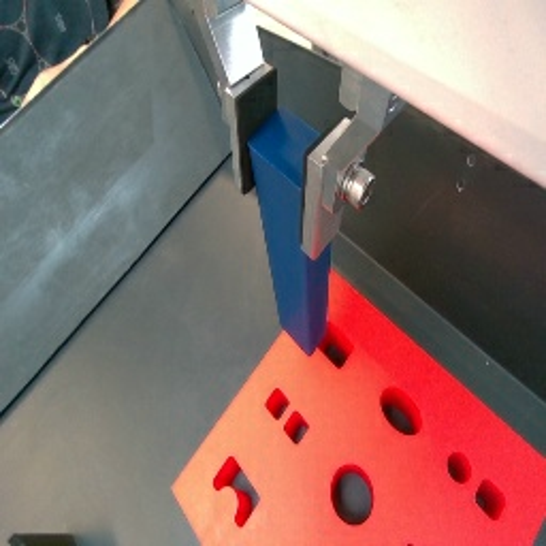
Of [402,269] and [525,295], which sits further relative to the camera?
[402,269]

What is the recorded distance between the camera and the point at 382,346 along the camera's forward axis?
1.036ft

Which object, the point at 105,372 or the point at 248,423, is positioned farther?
the point at 105,372

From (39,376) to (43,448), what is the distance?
0.080 metres

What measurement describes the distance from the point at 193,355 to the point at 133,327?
9.7 cm

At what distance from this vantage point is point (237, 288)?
0.433 m

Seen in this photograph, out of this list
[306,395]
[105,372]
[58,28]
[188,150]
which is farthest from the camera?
[58,28]

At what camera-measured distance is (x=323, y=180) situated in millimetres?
109

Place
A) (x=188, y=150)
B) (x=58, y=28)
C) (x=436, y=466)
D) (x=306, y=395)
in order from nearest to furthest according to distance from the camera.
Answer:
(x=436, y=466) → (x=306, y=395) → (x=188, y=150) → (x=58, y=28)

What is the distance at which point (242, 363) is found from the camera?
39.4 centimetres

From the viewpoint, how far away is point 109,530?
1.165 ft

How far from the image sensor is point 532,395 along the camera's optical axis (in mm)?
317

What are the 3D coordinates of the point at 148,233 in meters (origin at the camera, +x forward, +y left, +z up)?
(0.491, 0.175, 0.044)

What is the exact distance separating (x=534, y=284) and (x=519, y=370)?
8.0cm

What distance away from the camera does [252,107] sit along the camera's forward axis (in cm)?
12.8

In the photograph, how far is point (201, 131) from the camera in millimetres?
513

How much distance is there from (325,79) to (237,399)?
0.889ft

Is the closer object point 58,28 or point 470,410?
point 470,410

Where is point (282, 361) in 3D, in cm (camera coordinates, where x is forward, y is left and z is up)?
(33.2, -1.6, -6.6)

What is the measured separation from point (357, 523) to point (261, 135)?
0.289 m

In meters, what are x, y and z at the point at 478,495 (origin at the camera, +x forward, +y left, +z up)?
(0.283, -0.182, -0.144)

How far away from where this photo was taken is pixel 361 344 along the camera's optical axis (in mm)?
321

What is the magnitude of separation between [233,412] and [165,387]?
0.122 metres
